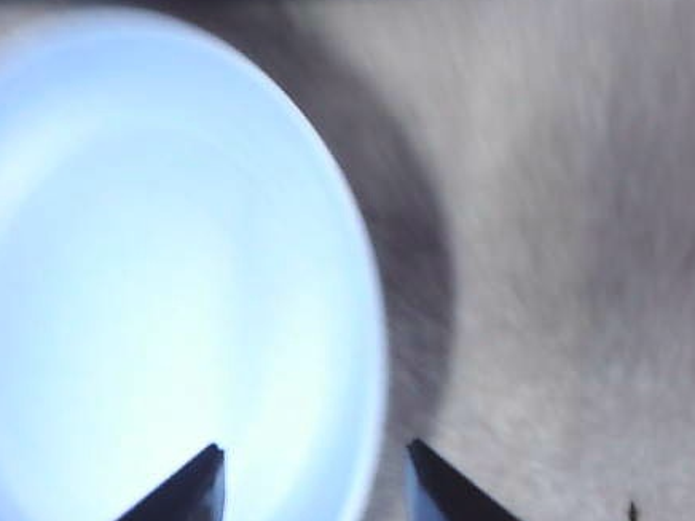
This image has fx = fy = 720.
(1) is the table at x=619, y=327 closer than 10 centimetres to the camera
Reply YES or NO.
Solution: NO
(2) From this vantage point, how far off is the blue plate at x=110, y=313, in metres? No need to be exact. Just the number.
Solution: 0.23
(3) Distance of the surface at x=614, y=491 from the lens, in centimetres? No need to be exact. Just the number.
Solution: 17
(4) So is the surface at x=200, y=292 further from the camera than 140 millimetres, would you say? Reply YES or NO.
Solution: YES
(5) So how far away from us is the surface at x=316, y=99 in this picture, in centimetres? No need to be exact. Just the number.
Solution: 21
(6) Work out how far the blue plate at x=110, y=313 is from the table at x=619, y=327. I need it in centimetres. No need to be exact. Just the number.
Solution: 15
